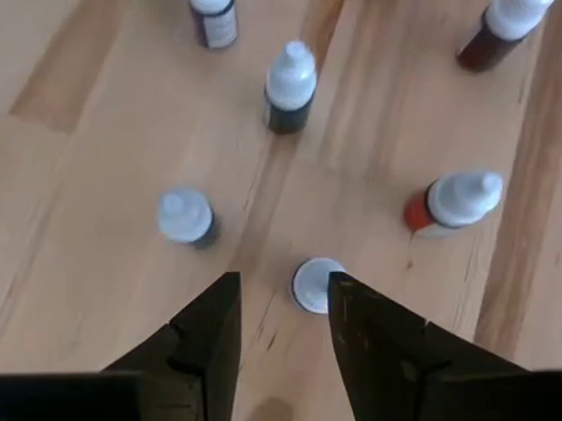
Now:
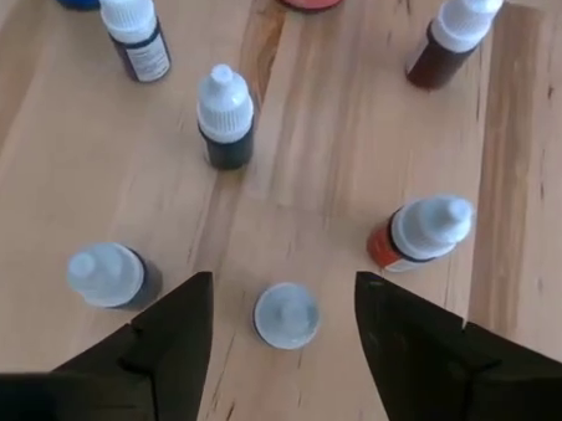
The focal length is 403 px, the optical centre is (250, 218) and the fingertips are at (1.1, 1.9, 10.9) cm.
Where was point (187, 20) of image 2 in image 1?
out of view
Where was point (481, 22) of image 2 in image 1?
[534, 13]
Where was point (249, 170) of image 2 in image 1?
[303, 135]
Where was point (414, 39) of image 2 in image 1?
[467, 24]
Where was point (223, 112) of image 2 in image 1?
[290, 83]
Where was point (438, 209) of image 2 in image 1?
[472, 182]
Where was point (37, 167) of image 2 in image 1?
[117, 119]
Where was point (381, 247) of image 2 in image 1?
[416, 213]
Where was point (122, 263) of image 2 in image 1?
[199, 206]
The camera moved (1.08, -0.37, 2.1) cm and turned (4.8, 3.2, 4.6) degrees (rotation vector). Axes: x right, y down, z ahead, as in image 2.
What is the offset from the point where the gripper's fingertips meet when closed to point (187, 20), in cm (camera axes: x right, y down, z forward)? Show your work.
In image 1: out of view, so can't triangulate
Depth by eye ≈ 17.1 cm
Right of the camera = (x - centre x) × depth / focal length = (187 - 250) × 17.1 / 403 = -2.7 cm
Down from the camera = (y - centre y) × depth / focal length = (20 - 218) × 17.1 / 403 = -8.4 cm
Offset = (right, down, depth) - fingertips = (-2.7, -8.4, 17.1) - (1.1, 1.9, 10.9) = (-3.8, -10.3, 6.2) cm
Between the fingers? no
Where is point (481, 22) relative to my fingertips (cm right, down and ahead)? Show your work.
In image 1: (534, 13)
Lens distortion: small, but the shift is too small to rely on once the turn is undone
Depth by eye ≈ 13.0 cm
Right of the camera ≈ 7.6 cm
Down from the camera ≈ -6.4 cm
Offset = (right, down, depth) - fingertips = (7.6, -6.4, 13.0) - (1.1, 1.9, 10.9) = (6.5, -8.3, 2.1) cm
Between the fingers? no
